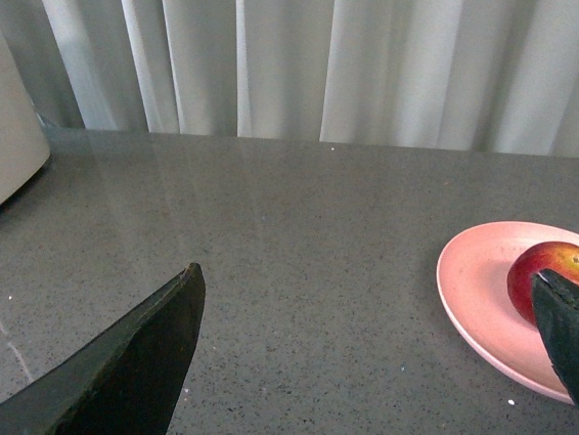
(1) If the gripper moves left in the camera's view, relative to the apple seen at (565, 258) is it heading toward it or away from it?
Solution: away from it
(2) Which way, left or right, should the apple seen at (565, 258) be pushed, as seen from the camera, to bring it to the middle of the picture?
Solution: left
